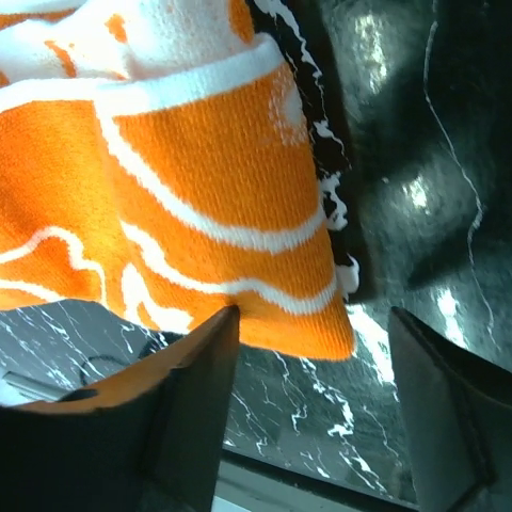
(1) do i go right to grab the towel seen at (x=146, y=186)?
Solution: no
